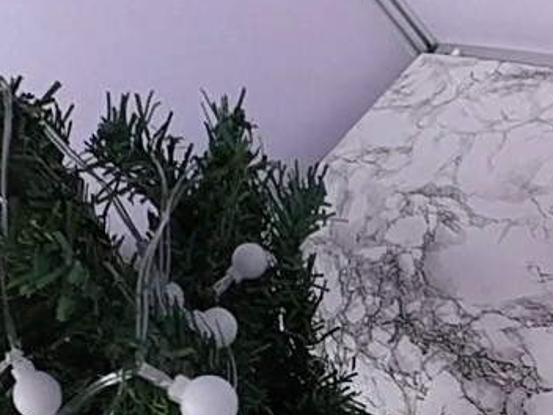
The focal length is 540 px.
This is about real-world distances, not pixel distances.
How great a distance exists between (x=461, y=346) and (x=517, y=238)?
105 mm

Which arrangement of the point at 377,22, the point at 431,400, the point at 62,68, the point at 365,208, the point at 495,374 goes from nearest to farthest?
the point at 495,374
the point at 431,400
the point at 365,208
the point at 62,68
the point at 377,22

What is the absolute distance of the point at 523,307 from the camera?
0.370 meters

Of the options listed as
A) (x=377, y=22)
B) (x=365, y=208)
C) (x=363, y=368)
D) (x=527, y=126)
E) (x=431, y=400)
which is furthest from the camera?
(x=377, y=22)

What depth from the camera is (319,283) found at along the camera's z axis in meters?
0.583

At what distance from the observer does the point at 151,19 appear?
696 mm

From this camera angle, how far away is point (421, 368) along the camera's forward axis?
0.407 m

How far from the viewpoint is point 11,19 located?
63.6 centimetres

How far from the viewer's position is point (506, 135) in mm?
513

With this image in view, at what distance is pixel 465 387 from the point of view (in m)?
0.364

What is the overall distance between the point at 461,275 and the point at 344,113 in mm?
426

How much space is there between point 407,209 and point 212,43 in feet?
1.200

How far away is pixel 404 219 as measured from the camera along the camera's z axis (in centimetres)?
54.9

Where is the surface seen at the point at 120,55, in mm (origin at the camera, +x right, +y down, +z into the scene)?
(-211, -206, 696)

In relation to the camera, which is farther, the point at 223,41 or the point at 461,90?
the point at 223,41

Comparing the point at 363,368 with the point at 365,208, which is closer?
the point at 363,368

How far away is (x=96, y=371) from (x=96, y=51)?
627mm

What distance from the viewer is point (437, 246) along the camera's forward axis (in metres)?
0.486

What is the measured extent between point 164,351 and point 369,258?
16.84 inches

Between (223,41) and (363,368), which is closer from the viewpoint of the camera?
(363,368)

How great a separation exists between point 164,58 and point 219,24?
90 millimetres

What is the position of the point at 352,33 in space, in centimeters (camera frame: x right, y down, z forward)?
(11.2, -26.3, 78.6)

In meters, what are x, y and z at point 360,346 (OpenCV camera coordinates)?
(0.076, 0.125, 0.474)
